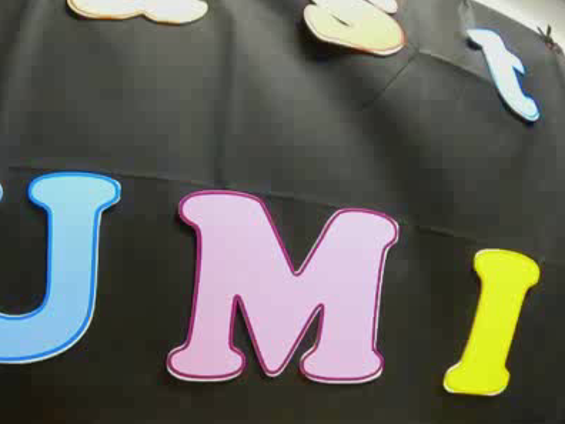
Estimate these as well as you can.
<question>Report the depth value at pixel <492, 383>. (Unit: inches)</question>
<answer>approx. 30.6 inches</answer>
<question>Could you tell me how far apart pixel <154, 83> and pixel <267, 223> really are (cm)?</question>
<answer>approx. 30.8 centimetres</answer>
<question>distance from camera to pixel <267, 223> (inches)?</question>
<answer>approx. 27.9 inches</answer>
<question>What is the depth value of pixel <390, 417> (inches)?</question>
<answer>approx. 27.9 inches</answer>
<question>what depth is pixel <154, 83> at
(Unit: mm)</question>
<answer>approx. 694 millimetres</answer>
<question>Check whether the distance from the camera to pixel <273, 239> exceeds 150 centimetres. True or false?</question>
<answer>false</answer>
